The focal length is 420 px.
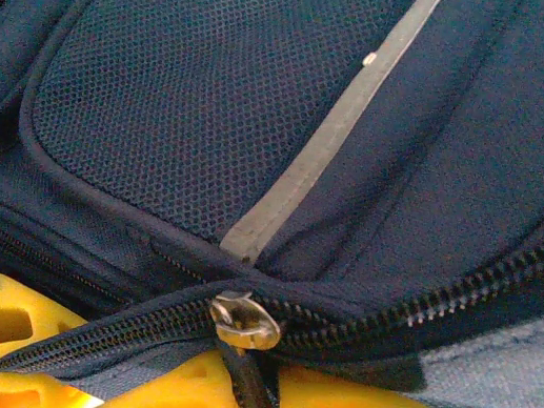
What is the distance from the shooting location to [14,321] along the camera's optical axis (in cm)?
10.4

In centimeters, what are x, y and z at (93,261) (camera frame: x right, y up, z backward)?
(-5.4, -1.7, -12.2)

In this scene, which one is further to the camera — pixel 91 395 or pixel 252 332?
pixel 91 395

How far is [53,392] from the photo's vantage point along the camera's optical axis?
0.10 meters

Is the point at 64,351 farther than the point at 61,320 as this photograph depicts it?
No

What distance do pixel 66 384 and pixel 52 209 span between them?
5.8cm

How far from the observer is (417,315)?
2.70 inches

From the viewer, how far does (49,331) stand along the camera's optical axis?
0.11 metres

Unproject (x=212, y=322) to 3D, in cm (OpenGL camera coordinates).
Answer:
(-1.2, -2.3, -8.1)

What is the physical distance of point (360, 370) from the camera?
0.07 metres

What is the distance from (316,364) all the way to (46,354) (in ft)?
0.20

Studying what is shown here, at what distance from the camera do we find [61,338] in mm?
88

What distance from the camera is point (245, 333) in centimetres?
7.3

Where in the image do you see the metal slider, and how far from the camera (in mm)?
(246, 322), 75 mm

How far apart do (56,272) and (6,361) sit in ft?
0.14

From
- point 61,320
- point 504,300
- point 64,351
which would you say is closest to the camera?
point 504,300

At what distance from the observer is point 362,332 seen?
70 millimetres

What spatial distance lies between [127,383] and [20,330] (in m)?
0.03
